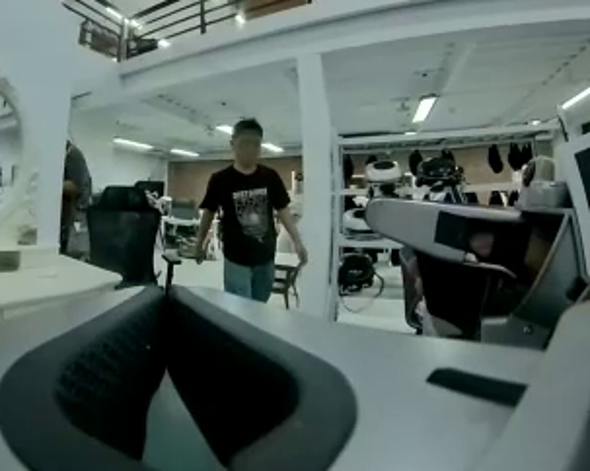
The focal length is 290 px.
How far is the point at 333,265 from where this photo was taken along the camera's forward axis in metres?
3.08

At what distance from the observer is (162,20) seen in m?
3.52

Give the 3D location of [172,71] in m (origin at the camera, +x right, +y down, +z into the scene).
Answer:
(-1.463, -2.096, 3.163)

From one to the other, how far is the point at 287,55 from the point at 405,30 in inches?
47.33

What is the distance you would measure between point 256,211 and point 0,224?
1482 mm

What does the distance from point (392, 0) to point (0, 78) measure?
3283 millimetres

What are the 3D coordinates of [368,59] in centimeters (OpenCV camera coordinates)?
(92.9, -180.4, 300.5)

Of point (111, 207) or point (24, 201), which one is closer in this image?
point (24, 201)

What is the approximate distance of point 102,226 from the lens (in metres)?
1.82

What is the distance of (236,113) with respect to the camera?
5.07 meters

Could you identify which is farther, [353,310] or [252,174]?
[353,310]

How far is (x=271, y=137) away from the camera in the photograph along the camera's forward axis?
641.3 centimetres

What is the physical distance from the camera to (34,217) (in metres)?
1.02

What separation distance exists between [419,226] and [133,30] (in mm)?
5251

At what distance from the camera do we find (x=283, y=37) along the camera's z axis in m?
2.73

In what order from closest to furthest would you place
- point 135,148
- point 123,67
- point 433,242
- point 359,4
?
point 433,242
point 359,4
point 123,67
point 135,148

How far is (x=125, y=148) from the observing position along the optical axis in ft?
17.83

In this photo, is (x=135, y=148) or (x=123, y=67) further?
(x=135, y=148)

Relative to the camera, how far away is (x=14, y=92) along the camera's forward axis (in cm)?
77.1

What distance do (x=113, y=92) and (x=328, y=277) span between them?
379.9cm

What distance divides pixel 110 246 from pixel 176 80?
8.129 feet

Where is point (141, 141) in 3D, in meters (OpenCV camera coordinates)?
(-3.142, -1.906, 5.396)

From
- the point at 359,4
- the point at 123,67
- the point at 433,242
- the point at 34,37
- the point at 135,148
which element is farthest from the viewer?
the point at 135,148
